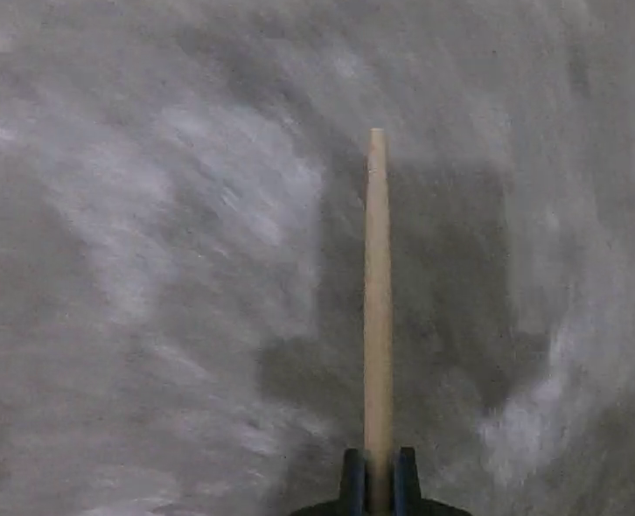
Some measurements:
(1) How far back from the lens is the grey concrete floor seen at x=28, y=303, in cm?
Solution: 18.0 cm
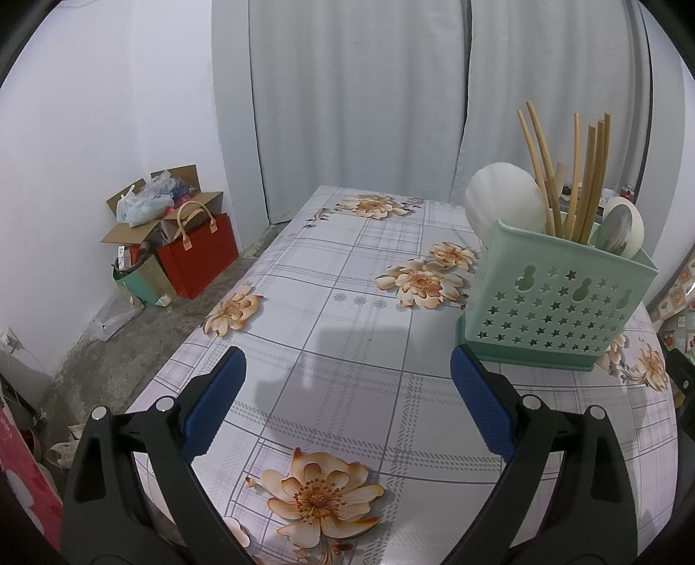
(2) How far back from the lens is the green caddy seen at x=560, y=304, in cm?
Solution: 17.1 cm
